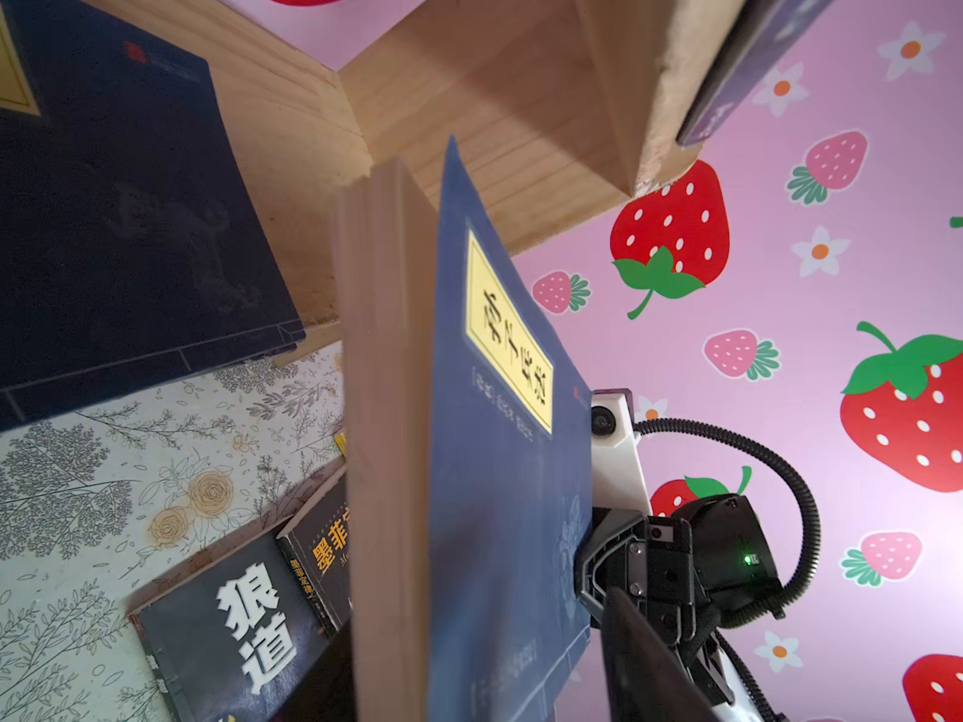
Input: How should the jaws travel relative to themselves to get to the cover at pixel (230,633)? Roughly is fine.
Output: The move is 22 centimetres left, 24 centimetres down and 15 centimetres forward.
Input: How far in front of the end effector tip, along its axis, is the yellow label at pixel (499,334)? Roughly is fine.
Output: Looks like 3 centimetres.
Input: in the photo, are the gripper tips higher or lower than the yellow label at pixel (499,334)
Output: The gripper tips are lower in the photo.
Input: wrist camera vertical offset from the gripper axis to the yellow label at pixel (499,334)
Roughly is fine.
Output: 5 centimetres up relative to the gripper axis.
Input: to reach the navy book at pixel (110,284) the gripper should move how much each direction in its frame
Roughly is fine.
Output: To get to the navy book at pixel (110,284): 14 centimetres left, 5 centimetres up and 8 centimetres forward.
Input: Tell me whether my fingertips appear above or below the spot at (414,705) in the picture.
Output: The fingertips appear above the spot at (414,705) in the picture.
